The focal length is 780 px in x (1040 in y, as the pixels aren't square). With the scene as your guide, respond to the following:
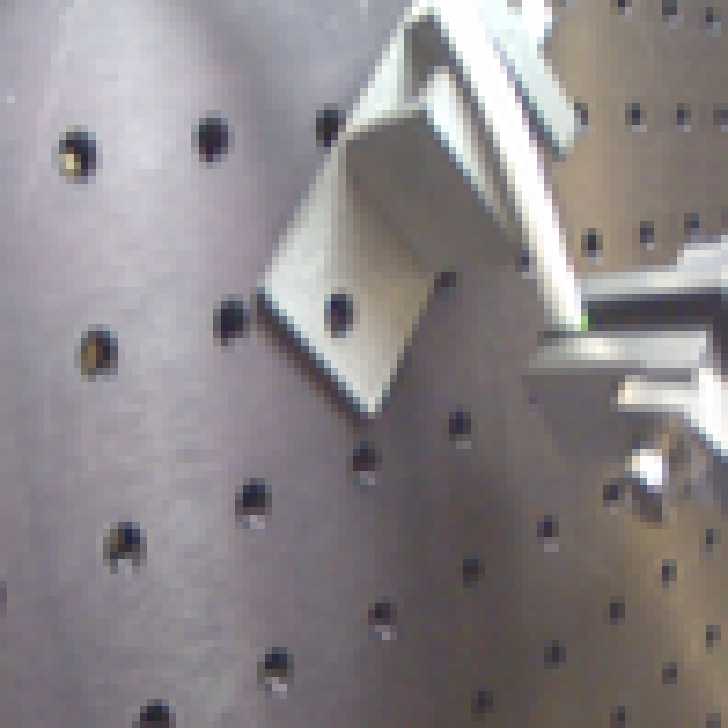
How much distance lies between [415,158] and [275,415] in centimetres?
4.3

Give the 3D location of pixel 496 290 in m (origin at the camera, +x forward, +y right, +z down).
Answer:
(0.171, 0.030, -0.012)

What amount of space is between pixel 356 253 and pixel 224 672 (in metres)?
0.06

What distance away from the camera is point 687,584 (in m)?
0.22

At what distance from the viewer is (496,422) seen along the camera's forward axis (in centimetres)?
17.2

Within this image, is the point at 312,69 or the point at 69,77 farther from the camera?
the point at 312,69

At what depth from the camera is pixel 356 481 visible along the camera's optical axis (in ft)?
0.51

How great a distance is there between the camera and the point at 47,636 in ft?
0.38

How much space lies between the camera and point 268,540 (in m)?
0.14

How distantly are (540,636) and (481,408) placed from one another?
48 millimetres

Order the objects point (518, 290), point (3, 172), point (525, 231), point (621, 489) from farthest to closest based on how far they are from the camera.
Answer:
point (621, 489) → point (518, 290) → point (525, 231) → point (3, 172)

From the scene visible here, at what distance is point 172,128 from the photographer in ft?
0.42

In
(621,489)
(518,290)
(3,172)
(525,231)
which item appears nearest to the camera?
(3,172)

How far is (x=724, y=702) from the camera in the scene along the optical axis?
23.8 cm

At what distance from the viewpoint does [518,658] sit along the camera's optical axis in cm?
17.8

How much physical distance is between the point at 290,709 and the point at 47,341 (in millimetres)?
69

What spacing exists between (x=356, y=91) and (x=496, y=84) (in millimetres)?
35

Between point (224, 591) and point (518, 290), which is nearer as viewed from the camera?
point (224, 591)

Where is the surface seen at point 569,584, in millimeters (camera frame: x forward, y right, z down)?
(188, 52, 42)

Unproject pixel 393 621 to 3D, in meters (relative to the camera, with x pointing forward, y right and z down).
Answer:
(0.158, 0.006, 0.040)

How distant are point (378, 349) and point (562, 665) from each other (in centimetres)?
8.6

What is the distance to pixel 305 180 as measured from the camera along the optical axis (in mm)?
144

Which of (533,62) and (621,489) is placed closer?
(533,62)
